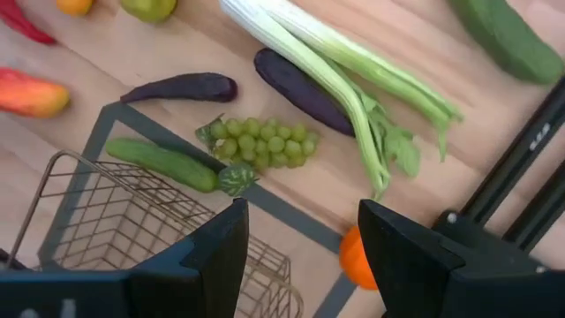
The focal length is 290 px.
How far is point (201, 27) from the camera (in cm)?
36.9
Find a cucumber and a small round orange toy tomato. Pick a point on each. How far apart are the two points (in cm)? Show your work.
Cucumber: pixel (524, 56), depth ≈ 28.5 cm
Small round orange toy tomato: pixel (354, 263), depth ≈ 30.9 cm
Offset in the image plane ≈ 27.2 cm
Depth offset = 30.9 - 28.5 = 2.4 cm
Distance = √(offset in the image plane² + depth offset²) = √(27.2² + 2.4²) = 27.3 cm
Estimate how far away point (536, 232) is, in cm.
30.8
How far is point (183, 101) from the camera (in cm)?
38.1
